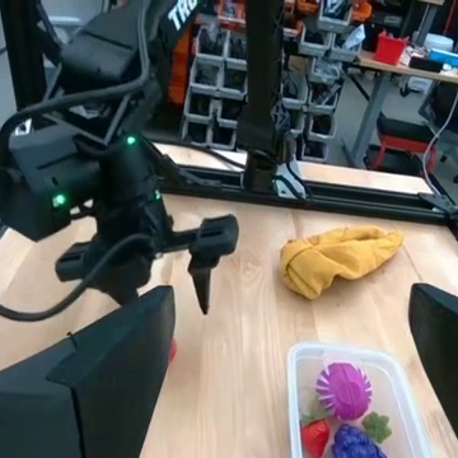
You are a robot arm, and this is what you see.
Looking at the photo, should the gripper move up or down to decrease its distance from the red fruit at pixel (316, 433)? down
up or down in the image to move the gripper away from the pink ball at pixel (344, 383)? up
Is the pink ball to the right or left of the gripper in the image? right
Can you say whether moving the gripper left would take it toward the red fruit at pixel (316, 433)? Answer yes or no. no
